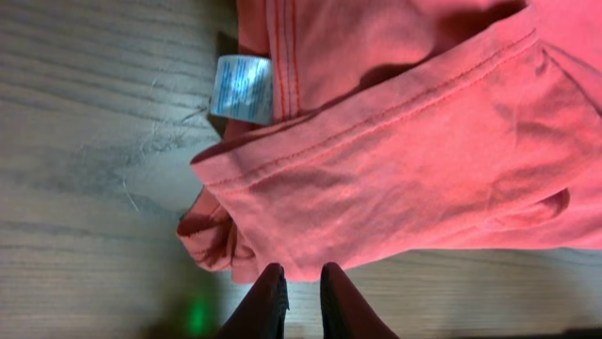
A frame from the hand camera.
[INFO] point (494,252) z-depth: 251 millimeters
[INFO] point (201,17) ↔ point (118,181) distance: 98 millimeters
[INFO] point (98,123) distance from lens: 149 millimeters
